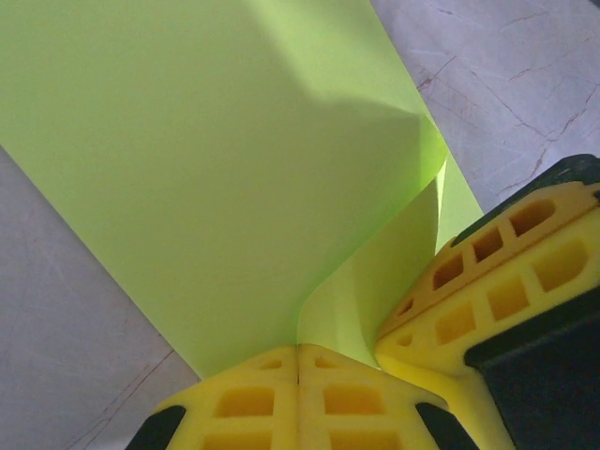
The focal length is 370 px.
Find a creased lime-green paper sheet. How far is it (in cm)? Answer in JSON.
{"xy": [230, 147], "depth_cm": 8.8}
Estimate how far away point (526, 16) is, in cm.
12.6
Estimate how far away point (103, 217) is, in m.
0.078
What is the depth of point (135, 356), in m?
0.081
